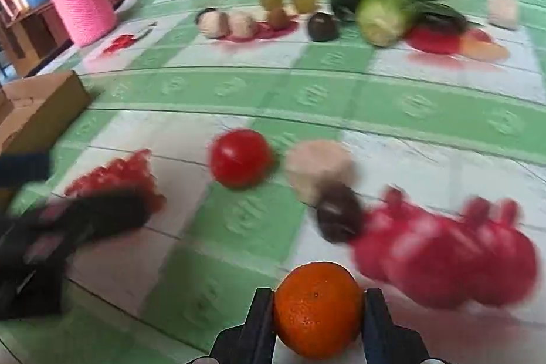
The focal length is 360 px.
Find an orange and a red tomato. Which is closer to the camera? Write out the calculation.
Orange: pixel (318, 311), depth ≈ 10.2 cm
Red tomato: pixel (240, 158), depth ≈ 17.0 cm
Comparison: 10.2 < 17.0
Closer: orange
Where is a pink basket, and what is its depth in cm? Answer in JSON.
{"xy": [86, 7], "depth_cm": 37.4}
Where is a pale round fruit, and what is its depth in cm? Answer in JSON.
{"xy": [321, 169], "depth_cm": 15.9}
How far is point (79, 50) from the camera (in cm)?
41.4
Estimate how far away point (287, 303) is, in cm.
10.6
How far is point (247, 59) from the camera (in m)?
0.279
